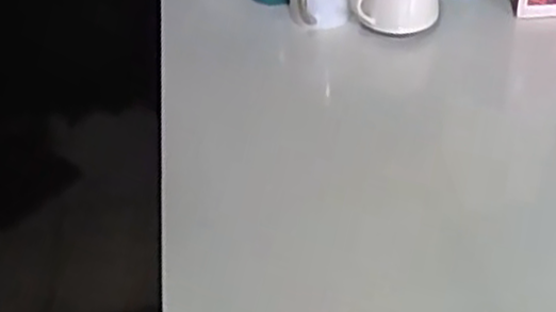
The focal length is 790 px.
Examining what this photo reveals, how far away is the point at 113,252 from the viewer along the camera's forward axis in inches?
84.49

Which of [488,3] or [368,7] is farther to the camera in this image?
[488,3]

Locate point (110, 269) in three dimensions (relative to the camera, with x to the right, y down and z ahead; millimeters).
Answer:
(-443, 303, 2135)

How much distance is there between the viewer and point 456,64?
3.329 ft

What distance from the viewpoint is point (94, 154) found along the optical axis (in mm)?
2298

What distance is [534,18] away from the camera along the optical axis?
0.894 metres

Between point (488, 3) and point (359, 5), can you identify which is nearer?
point (359, 5)

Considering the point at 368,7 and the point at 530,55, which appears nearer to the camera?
the point at 368,7

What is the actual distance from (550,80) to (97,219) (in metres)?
1.491

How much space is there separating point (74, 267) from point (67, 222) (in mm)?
126

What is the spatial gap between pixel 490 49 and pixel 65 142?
157.6 centimetres

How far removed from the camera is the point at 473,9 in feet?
3.072

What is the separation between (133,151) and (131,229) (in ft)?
0.920

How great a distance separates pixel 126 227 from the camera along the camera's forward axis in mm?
2172

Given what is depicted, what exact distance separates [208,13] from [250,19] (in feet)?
0.221

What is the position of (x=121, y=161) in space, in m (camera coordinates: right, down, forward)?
(-0.442, 0.016, 2.303)

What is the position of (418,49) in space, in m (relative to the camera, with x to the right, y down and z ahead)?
(0.155, -0.118, 0.872)

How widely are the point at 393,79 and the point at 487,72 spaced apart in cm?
15.6

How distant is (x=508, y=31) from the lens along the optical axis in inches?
36.29

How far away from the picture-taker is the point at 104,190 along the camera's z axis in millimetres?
2212

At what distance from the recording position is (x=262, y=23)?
0.973 m
